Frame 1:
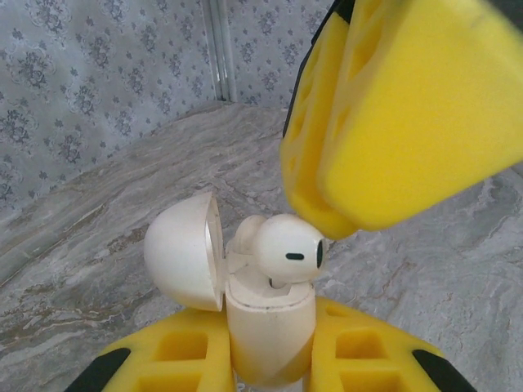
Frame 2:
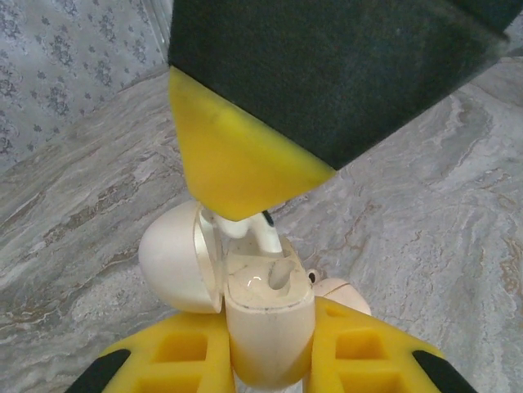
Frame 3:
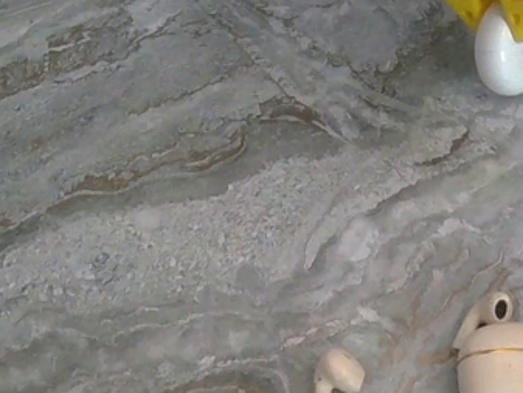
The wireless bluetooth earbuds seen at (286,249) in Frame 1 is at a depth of 6.5 centimeters.
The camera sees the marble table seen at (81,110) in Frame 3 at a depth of 32.6 centimeters.
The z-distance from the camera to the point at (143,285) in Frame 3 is 25.5 centimeters.
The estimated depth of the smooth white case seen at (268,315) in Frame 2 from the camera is 6.2 centimeters.
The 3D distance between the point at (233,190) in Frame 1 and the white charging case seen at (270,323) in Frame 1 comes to 40.8 centimeters.
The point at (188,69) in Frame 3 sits 34.5 centimeters from the camera.
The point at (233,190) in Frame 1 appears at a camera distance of 46.7 centimeters.
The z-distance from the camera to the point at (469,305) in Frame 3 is 23.9 centimeters.
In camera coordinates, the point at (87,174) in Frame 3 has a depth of 29.7 centimeters.
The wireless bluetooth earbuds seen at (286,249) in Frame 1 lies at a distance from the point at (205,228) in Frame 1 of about 1.8 centimeters.
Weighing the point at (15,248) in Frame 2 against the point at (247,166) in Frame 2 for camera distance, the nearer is the point at (247,166) in Frame 2.
